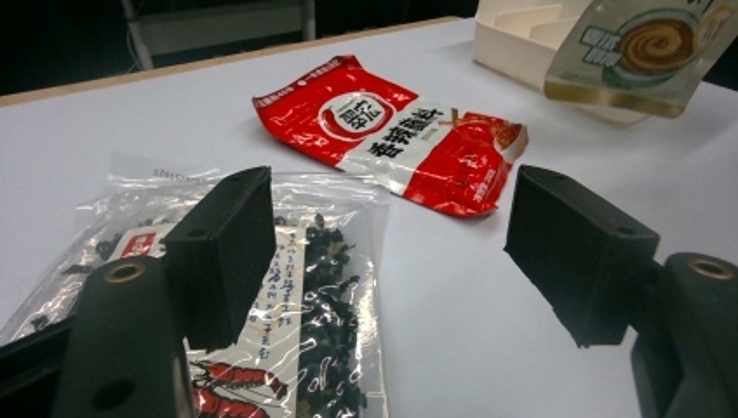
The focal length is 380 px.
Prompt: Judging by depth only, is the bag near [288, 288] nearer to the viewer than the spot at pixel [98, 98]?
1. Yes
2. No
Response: 1

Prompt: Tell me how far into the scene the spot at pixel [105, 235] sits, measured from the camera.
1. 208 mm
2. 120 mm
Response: 1

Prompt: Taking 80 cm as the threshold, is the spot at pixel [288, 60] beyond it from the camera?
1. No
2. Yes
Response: 1

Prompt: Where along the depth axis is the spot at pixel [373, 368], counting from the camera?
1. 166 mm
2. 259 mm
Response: 1

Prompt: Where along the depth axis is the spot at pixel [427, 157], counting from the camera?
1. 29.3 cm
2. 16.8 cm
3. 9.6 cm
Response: 1

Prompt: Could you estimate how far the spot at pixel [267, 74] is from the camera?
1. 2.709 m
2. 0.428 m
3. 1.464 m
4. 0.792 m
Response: 2

